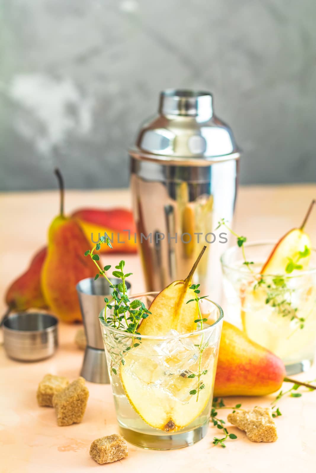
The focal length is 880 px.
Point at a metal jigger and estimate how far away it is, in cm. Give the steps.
Position in the image: (92, 326)
Edges: (93, 278), (94, 382)
Apparent span = sqrt((94 - 93)^2 + (382 - 278)^2) = 104 px
Real span: about 7.7 cm
Distance = focal length * real span / apparent span = 880 * 7.7 / 104 = 65.2 cm
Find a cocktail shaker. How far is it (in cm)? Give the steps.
Position in the image: (183, 189)
Edges: (180, 278), (185, 91)
Apparent span = sqrt((185 - 180)^2 + (278 - 91)^2) = 187 px
Real span: about 15.5 cm
Distance = focal length * real span / apparent span = 880 * 15.5 / 187 = 72.9 cm
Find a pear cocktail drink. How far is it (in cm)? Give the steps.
Position in the image: (162, 363)
Edges: (160, 448), (204, 247)
Apparent span = sqrt((204 - 160)^2 + (448 - 247)^2) = 206 px
Real span: about 13.1 cm
Distance = focal length * real span / apparent span = 880 * 13.1 / 206 = 56.0 cm
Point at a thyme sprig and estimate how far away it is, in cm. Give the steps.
Position in the image: (201, 344)
Edges: (197, 284), (197, 401)
Apparent span = 401 - 284 = 117 px
Real span: about 7.4 cm
Distance = focal length * real span / apparent span = 880 * 7.4 / 117 = 55.7 cm
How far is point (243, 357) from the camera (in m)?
0.612
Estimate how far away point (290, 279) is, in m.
0.633
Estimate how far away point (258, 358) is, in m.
0.613
